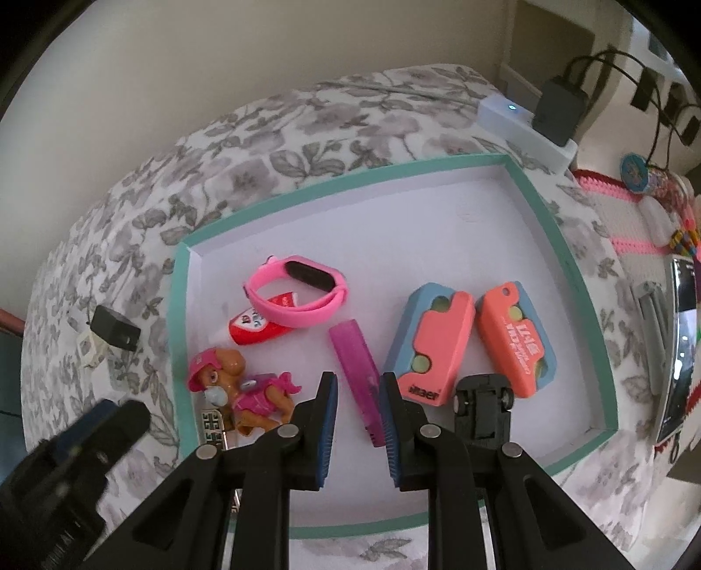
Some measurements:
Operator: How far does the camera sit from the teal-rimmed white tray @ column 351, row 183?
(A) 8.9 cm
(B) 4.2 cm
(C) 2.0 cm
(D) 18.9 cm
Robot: (D)
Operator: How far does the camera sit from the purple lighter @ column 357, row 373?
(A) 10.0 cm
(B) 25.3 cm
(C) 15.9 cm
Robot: (C)
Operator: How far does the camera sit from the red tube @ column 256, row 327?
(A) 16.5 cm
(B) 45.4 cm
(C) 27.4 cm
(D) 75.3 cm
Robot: (A)
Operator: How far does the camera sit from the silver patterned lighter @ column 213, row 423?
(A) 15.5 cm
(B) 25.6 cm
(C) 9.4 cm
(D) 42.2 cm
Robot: (A)
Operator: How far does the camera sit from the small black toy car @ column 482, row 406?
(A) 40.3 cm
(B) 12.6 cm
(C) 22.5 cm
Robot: (B)
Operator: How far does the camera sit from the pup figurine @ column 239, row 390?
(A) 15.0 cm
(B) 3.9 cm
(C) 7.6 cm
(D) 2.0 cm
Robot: (A)
